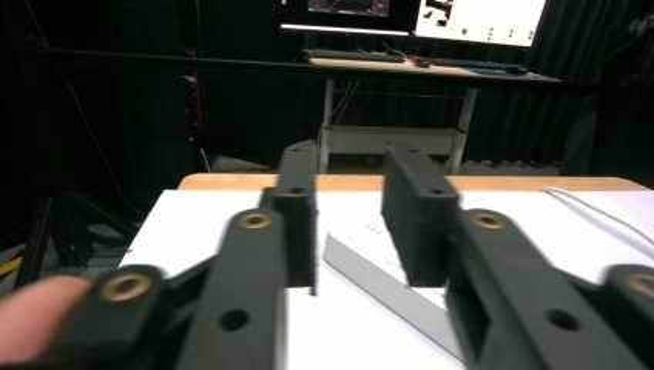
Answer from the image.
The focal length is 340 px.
depth at the point at column 218, row 96 - 2064 mm
the strip at column 386, row 278/the point at column 71, row 128 closer to camera - the strip at column 386, row 278
measured depth of the point at column 387, row 33 - 1625 mm
the point at column 563, row 122 camera depth - 2422 mm
the point at column 73, row 130 depth (from camera) - 1140 mm
the point at column 67, row 253 distance from viewpoint - 1215 mm
d(the strip at column 386, row 278, the point at column 218, row 96) - 2035 mm
